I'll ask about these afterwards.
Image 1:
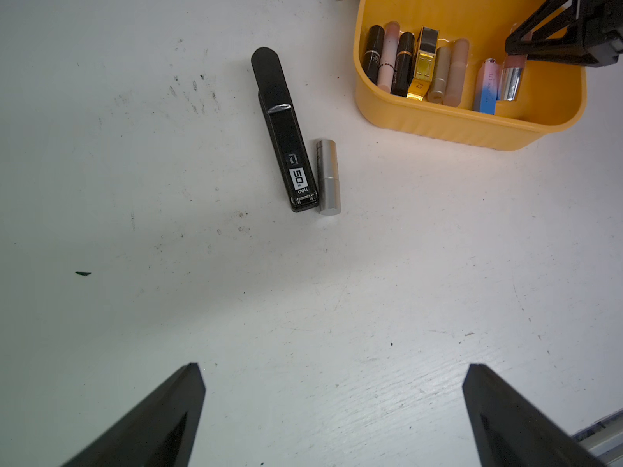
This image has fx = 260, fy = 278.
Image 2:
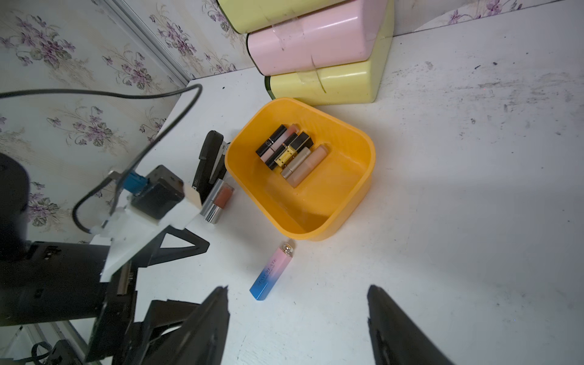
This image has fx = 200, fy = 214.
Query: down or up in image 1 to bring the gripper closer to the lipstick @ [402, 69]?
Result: up
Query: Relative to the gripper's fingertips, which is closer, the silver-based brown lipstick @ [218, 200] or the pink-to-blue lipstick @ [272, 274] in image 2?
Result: the pink-to-blue lipstick
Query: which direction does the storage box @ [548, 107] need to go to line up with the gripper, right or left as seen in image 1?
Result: left
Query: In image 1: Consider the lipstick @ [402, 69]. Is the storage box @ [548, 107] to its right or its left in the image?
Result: right
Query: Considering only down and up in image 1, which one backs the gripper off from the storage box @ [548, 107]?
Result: down
